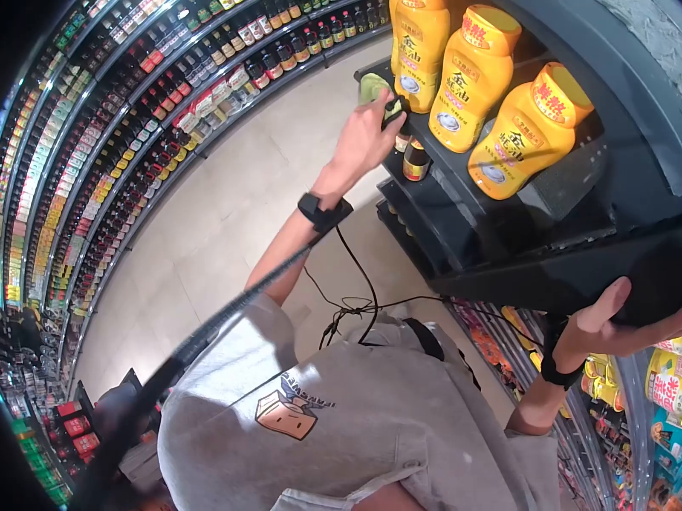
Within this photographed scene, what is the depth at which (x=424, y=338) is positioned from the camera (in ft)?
1.683

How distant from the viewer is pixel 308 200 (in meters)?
0.348

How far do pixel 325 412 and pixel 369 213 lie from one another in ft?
4.914

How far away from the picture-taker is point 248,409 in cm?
18.9

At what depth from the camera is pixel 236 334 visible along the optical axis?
0.943ft

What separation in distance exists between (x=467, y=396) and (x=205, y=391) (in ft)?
1.141

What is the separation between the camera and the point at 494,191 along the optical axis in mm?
303

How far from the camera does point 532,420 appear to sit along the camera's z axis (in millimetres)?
239

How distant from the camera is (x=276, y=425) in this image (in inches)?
7.53

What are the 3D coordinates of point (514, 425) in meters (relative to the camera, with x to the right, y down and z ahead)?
(0.259, 0.267, 0.275)

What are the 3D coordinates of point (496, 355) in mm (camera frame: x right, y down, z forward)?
(663, 442, 937)

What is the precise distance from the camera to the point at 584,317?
0.139 metres

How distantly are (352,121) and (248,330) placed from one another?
30.6 centimetres

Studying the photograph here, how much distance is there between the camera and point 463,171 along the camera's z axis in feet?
1.090

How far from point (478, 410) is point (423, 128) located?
423mm

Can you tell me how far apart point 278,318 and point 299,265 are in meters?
0.089

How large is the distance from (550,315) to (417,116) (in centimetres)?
34.4

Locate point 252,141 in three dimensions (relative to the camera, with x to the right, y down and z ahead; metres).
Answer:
(-0.681, -0.845, 1.760)
